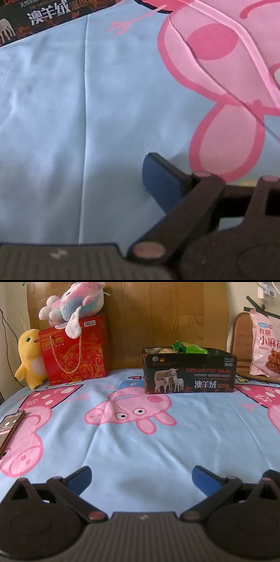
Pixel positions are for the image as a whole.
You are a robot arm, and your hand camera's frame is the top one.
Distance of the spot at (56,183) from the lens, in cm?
~17.0cm
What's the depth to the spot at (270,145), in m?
~0.155m
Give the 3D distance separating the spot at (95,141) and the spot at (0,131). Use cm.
~8.1cm
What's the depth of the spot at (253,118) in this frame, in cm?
~16.9cm
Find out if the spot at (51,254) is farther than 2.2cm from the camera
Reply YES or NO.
YES
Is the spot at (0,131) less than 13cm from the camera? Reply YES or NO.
NO
